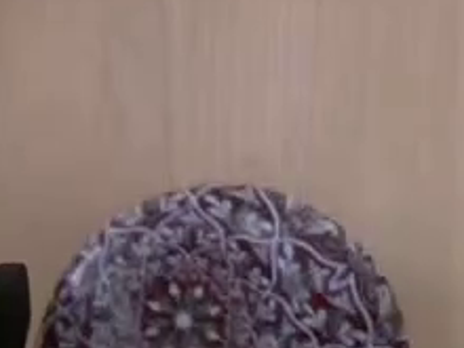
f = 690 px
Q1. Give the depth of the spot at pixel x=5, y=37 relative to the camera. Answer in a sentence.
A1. In this image, the depth of the spot at pixel x=5, y=37 is roughly 0.150m.

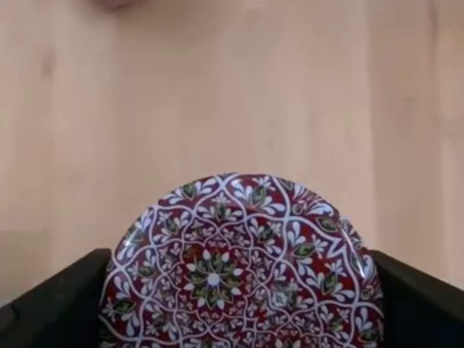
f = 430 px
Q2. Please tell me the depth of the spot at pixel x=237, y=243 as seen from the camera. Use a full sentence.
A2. The camera's distance to the spot at pixel x=237, y=243 comes out to 0.086m.

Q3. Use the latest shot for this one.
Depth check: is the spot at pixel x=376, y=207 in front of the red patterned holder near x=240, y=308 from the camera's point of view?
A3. No

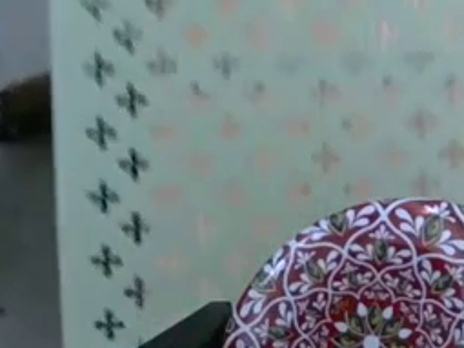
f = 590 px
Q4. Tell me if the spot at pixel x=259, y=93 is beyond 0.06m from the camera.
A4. Yes

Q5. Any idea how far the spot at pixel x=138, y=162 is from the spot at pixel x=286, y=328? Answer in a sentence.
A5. The 3D distance between the spot at pixel x=138, y=162 and the spot at pixel x=286, y=328 comes to 0.081m.

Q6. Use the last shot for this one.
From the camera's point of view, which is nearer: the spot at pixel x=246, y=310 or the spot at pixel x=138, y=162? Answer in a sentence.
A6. Measured from the camera, the closer of the spot at pixel x=246, y=310 and the spot at pixel x=138, y=162 is the spot at pixel x=246, y=310.

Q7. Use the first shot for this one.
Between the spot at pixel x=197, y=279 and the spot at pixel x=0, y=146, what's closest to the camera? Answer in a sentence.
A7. Of the spot at pixel x=197, y=279 and the spot at pixel x=0, y=146, the lower depth value goes to the spot at pixel x=197, y=279.

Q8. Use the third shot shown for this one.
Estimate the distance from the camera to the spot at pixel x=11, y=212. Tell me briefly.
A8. The spot at pixel x=11, y=212 sits 1.223m from the camera.

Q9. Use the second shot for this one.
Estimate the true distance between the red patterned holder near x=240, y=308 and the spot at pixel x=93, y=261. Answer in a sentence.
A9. The distance from the red patterned holder near x=240, y=308 to the spot at pixel x=93, y=261 is 0.034m.

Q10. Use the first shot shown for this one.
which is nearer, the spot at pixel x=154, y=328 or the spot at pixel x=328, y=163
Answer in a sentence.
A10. Of the spot at pixel x=154, y=328 and the spot at pixel x=328, y=163, the lower depth value goes to the spot at pixel x=154, y=328.

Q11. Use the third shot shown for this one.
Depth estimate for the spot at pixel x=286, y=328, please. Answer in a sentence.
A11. The spot at pixel x=286, y=328 appears at a camera distance of 0.087m.

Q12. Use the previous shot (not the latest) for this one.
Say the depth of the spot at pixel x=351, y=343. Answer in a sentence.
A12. The camera is separated from the spot at pixel x=351, y=343 by 0.085m.

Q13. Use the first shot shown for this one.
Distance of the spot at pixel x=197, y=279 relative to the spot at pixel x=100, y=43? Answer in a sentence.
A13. The spot at pixel x=100, y=43 and the spot at pixel x=197, y=279 are 0.067m apart.

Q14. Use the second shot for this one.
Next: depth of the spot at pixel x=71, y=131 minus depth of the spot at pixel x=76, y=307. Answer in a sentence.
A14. From the camera, the spot at pixel x=71, y=131 is more distant than the spot at pixel x=76, y=307 by 0.237m.

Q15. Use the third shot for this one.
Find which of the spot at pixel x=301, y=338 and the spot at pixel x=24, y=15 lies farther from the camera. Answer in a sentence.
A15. Comparing the spot at pixel x=24, y=15 and the spot at pixel x=301, y=338, the more distant object is the spot at pixel x=24, y=15.

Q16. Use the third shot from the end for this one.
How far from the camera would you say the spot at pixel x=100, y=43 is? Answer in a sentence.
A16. The z-distance from the camera to the spot at pixel x=100, y=43 is 0.151m.

